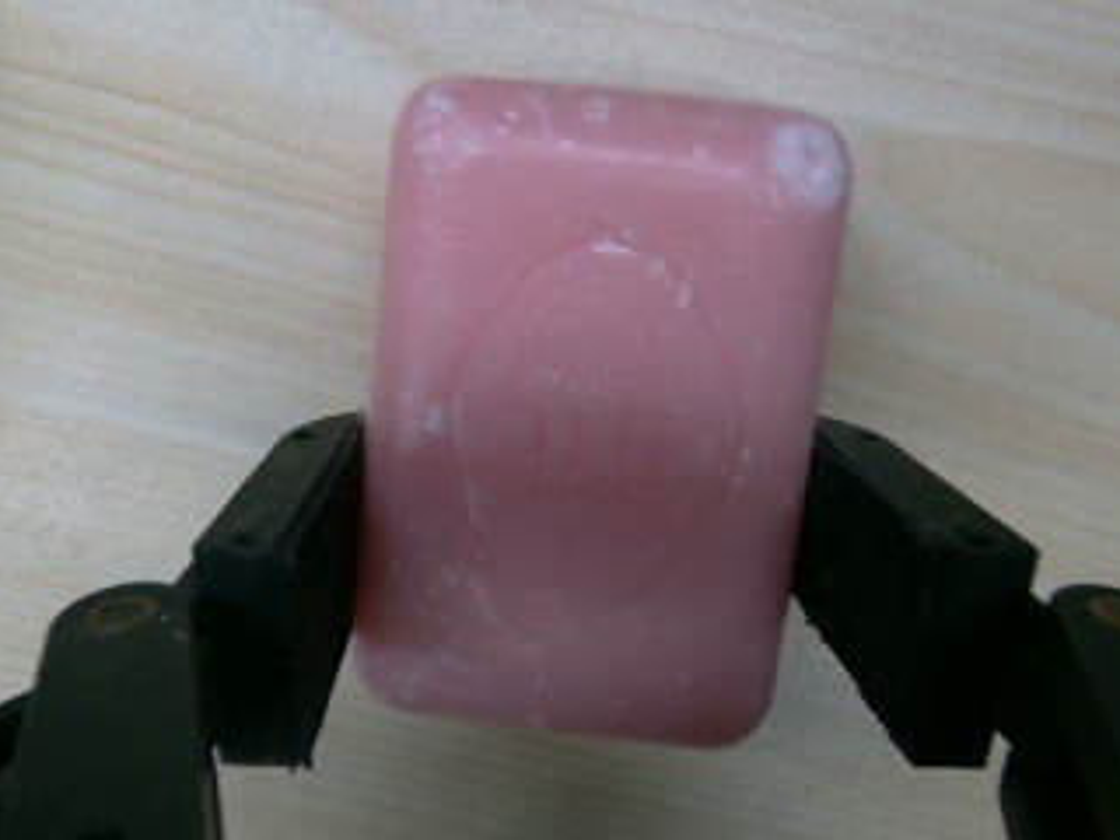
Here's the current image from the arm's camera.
width check, the pink soap bar at (617,218) vs 7.7 cm: is it wider
1. No
2. Yes
Answer:
1
The length of the pink soap bar at (617,218) is what?
1. 6.8 cm
2. 14.9 cm
Answer:
1
Tell me the distance from the viewpoint to the pink soap bar at (617,218).
1. 10.7 cm
2. 5.2 cm
3. 3.7 cm
4. 7.5 cm
Answer:
4
